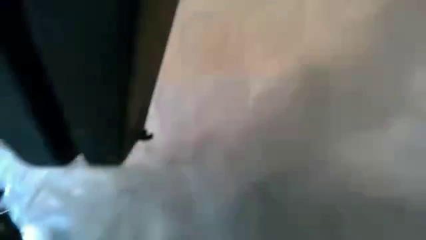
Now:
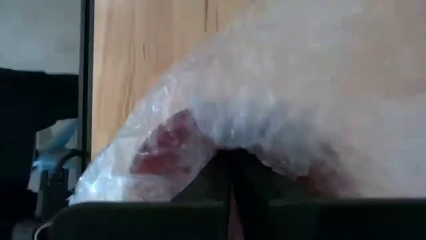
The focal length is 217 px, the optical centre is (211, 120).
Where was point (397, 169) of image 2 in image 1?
[358, 150]
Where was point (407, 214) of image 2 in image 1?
on the gripper
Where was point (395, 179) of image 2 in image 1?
[355, 159]
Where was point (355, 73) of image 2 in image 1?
[329, 49]
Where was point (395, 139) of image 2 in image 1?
[359, 120]
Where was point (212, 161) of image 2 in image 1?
on the gripper
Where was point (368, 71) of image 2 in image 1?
[342, 48]
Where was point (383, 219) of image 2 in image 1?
on the gripper
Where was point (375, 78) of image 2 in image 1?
[348, 56]
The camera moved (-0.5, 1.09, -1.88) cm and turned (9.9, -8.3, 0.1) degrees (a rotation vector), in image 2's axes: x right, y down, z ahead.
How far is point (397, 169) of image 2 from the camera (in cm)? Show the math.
In image 1: (358, 150)
Lens distortion: small
Without the rotation = (358, 150) rotated by (-9.9, 8.3, -0.1) degrees = (418, 196)
Disparity in y = 196 − 169 = 27 px
Pixels from centre = 196 − 120 = 76 px
Depth = (focal length × move down − pixels from centre × move ahead) ÷ disparity = (217 × 1.09 − 76 × (-1.88)) ÷ 27 = (236.53 − (-142.88)) ÷ 27 = 379.41 ÷ 27 = 14.1 cm
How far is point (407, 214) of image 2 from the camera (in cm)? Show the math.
In image 1: it moves with the camera, so can't triangulate
Depth ≈ 3.5 cm
